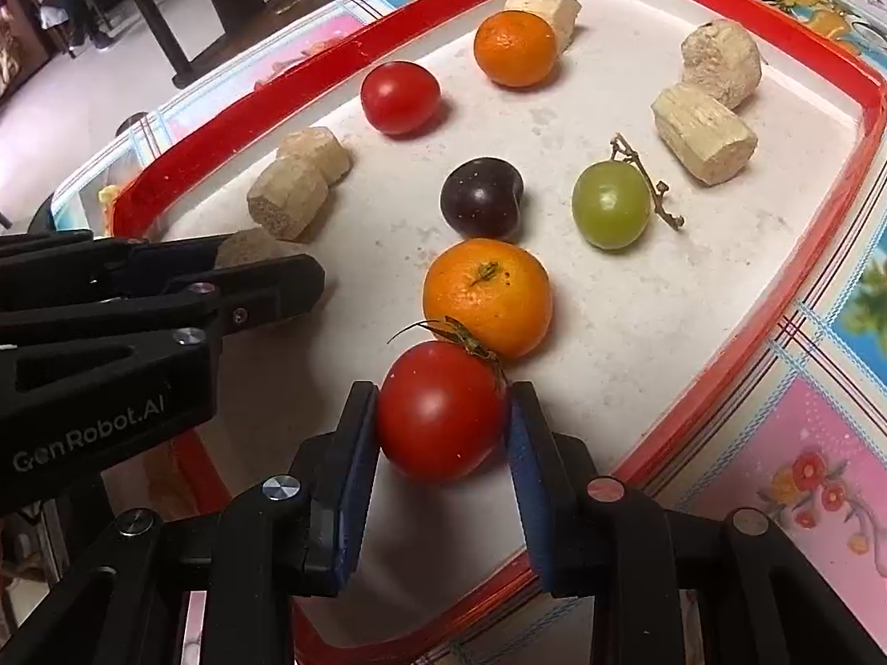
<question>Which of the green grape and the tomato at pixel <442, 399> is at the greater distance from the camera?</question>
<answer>the green grape</answer>
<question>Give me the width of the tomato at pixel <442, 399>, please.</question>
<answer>approx. 2.9 cm</answer>
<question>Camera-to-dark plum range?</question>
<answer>approx. 14.5 cm</answer>
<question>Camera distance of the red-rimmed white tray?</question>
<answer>approx. 13.4 cm</answer>
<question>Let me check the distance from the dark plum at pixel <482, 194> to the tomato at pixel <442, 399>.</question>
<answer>approx. 6.7 cm</answer>
